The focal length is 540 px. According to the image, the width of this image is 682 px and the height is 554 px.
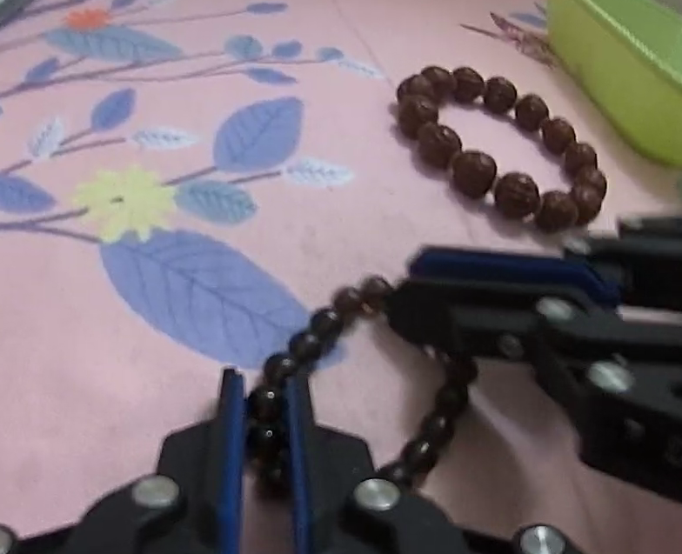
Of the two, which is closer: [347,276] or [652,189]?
[347,276]

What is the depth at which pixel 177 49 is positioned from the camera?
0.22 meters

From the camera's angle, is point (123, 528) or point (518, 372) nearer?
point (123, 528)

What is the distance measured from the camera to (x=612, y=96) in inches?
10.34

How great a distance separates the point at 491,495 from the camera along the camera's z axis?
12.8cm

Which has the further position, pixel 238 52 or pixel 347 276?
pixel 238 52

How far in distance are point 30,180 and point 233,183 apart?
0.224 ft

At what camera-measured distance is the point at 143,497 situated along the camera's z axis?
0.242 feet

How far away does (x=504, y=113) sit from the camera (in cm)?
24.2

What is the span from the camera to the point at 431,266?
0.15 metres

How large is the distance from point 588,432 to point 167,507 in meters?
0.07

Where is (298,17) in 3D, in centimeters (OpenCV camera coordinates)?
(-1.9, -13.8, 26.3)

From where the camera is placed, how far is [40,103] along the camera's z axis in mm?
176

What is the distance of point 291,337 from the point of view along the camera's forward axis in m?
0.14

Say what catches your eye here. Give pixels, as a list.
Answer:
- small dark bead bracelet [324,338]

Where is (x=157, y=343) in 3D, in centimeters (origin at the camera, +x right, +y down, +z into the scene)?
(-4.6, 1.7, 13.1)

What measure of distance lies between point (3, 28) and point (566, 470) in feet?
0.98

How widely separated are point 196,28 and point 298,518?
0.758 ft
